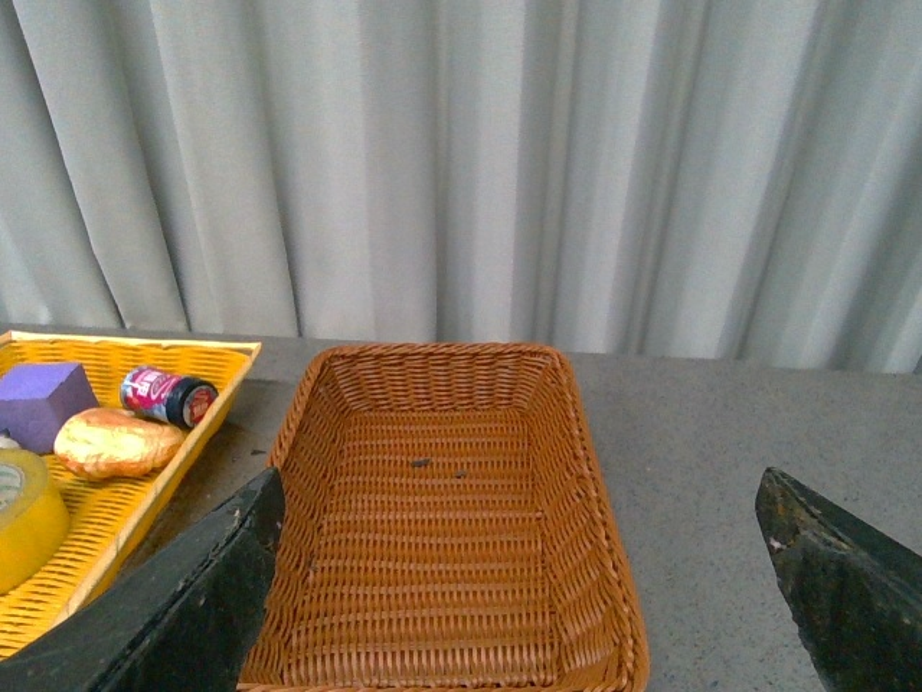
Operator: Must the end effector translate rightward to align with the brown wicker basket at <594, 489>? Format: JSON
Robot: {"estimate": true}
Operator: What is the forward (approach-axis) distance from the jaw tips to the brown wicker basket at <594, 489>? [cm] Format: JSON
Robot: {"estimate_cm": 22.2}
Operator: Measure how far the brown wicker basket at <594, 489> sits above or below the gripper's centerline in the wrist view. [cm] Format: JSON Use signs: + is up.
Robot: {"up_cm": -21.2}
